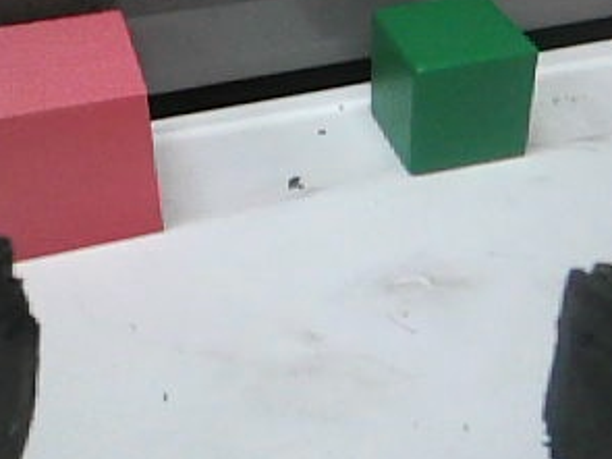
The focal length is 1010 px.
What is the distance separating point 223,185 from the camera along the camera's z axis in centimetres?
38.4

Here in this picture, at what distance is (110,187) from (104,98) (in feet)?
0.118

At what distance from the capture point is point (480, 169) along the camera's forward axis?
1.278ft

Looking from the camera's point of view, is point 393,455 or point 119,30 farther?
point 119,30

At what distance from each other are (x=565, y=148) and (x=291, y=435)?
0.171 meters

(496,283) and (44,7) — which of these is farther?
(44,7)

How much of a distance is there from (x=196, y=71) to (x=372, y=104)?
7.4cm

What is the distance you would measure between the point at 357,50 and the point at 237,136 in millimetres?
67

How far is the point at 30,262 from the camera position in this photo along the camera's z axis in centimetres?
35.3

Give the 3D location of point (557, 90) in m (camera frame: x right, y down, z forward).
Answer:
(0.108, -0.059, 0.432)

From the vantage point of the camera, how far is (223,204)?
37.5 cm

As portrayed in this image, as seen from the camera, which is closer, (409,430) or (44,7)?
(409,430)

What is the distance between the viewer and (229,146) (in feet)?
1.320

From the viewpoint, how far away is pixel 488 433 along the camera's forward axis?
0.977 ft

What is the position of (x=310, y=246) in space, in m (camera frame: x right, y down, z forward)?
(0.001, 0.006, 0.358)

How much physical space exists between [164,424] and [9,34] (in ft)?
0.488

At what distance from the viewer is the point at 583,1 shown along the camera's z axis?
44.9 cm

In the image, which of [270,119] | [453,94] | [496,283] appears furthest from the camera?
[270,119]

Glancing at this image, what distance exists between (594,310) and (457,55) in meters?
0.271

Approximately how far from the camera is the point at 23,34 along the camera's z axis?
1.163 ft

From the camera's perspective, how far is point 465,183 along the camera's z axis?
1.257 feet

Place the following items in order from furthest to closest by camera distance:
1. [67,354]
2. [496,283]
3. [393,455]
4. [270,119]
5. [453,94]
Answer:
[270,119] → [453,94] → [496,283] → [67,354] → [393,455]

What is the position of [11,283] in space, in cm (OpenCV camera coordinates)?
(-3.1, 0.5, 10.8)
